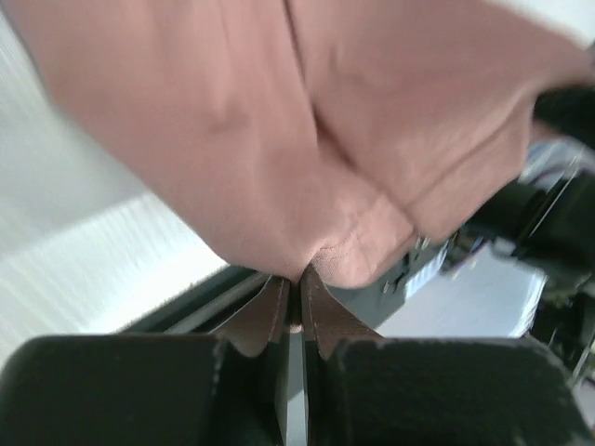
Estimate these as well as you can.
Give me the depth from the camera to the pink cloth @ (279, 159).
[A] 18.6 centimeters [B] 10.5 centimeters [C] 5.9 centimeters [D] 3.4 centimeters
[A]
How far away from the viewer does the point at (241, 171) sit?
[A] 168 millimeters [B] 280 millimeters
[A]
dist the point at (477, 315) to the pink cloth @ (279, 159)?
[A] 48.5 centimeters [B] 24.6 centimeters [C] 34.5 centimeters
[A]
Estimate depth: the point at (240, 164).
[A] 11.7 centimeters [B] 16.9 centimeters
[B]
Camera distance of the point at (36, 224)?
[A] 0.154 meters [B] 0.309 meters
[A]
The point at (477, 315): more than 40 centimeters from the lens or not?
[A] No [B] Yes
[B]
